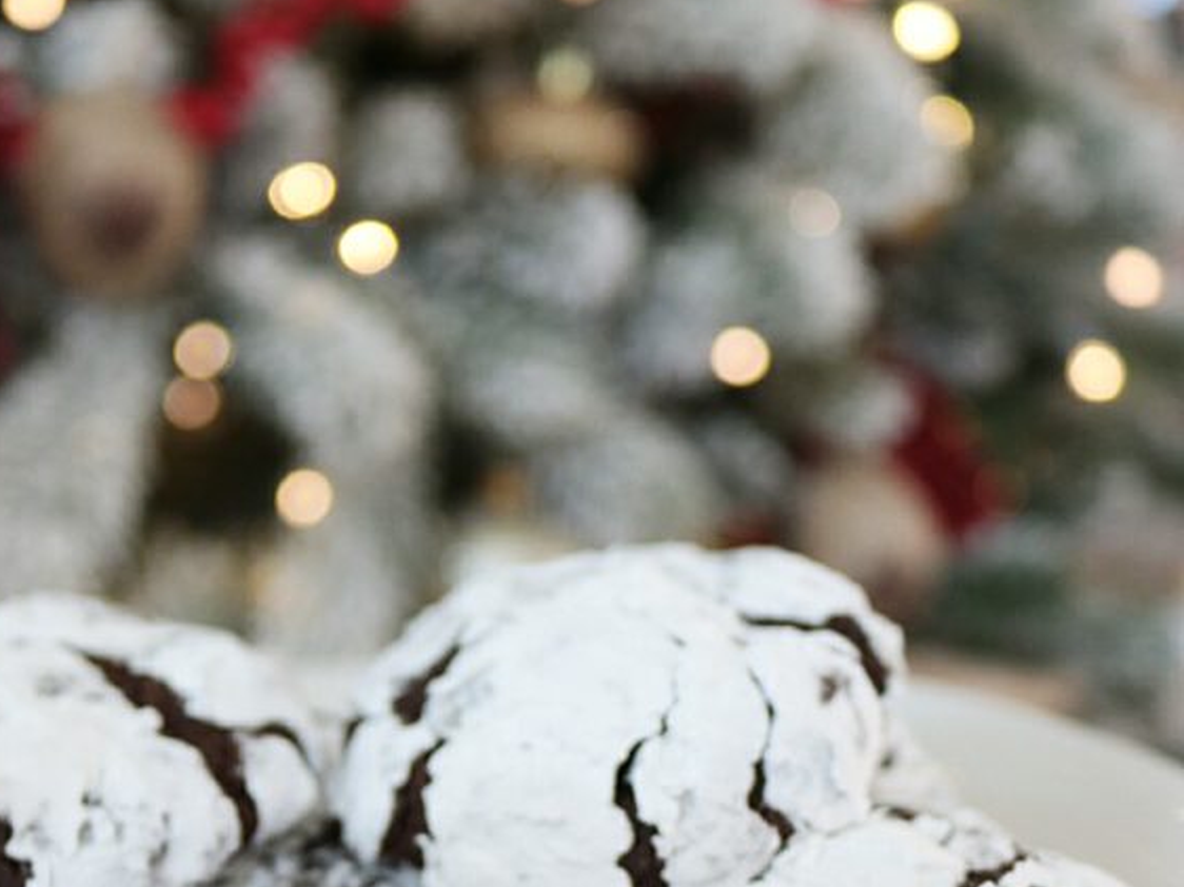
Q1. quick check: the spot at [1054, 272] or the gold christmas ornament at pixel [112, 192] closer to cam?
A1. The gold christmas ornament at pixel [112, 192] is nearer.

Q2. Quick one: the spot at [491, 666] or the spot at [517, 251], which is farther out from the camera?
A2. Farther: the spot at [517, 251]

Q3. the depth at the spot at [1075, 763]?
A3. Maybe 78.4 centimeters.

